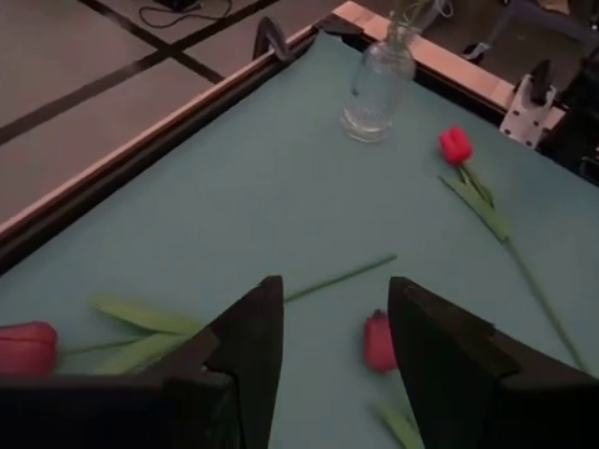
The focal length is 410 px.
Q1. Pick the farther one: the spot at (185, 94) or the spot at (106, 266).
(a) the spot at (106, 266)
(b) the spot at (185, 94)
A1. b

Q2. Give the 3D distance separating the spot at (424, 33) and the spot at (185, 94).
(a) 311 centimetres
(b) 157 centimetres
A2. b

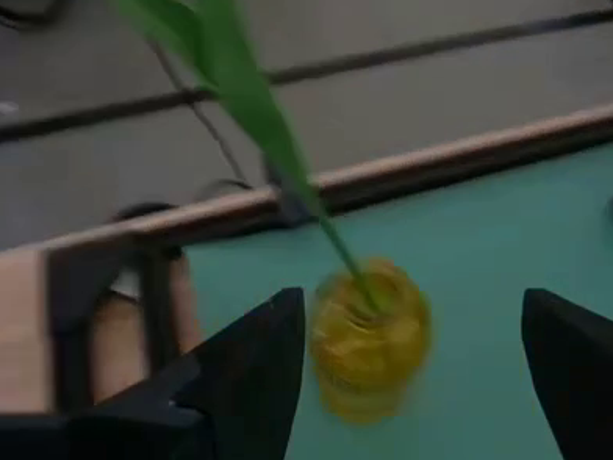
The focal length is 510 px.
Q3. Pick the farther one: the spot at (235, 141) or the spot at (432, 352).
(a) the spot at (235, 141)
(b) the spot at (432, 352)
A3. a

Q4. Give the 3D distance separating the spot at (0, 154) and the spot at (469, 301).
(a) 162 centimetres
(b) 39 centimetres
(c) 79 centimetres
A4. a

